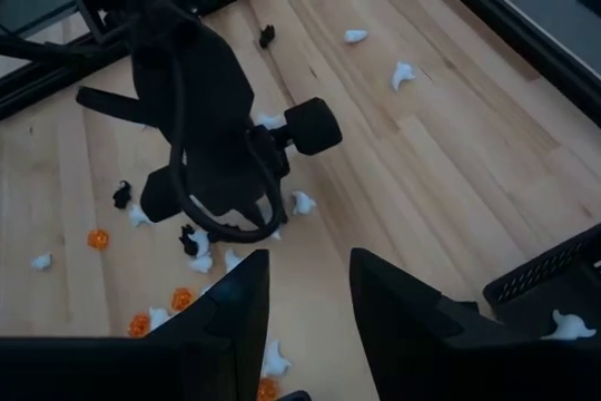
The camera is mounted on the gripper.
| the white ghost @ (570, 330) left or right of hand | right |
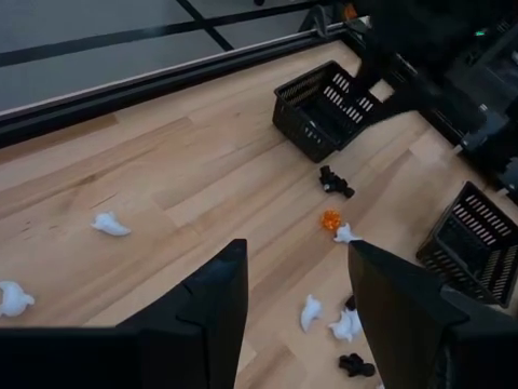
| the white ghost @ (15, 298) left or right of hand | left |
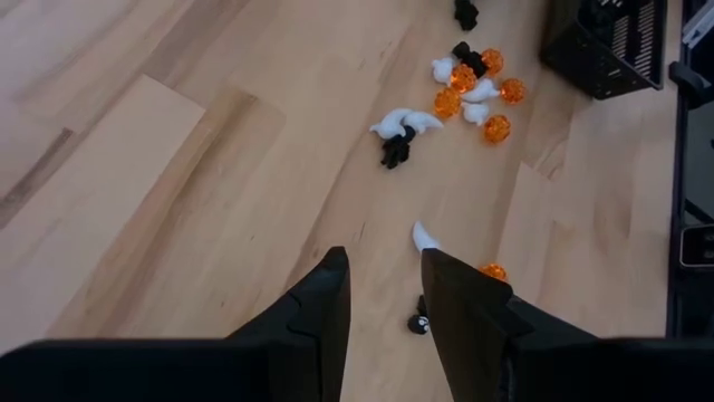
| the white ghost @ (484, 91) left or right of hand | right |
